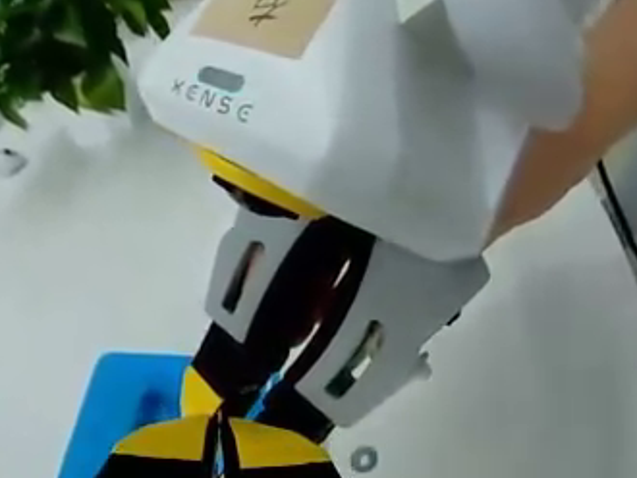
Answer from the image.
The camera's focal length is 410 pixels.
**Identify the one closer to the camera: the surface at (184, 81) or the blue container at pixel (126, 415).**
The surface at (184, 81) is closer.

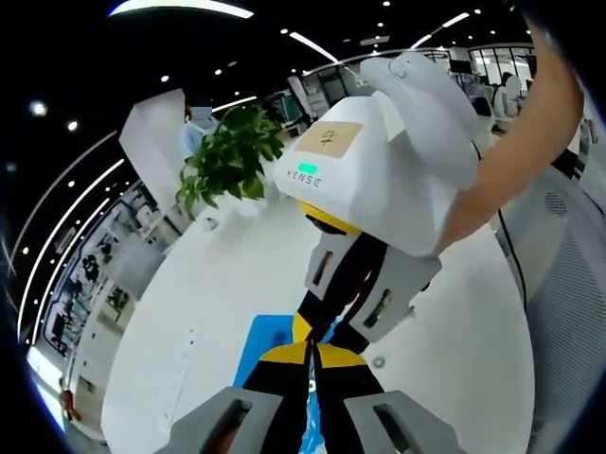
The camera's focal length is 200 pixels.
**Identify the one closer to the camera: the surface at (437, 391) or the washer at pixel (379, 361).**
The surface at (437, 391) is closer.

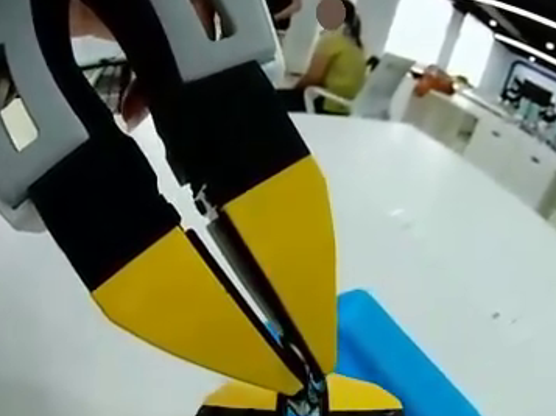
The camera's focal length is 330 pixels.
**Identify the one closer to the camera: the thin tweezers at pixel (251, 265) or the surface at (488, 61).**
The thin tweezers at pixel (251, 265) is closer.

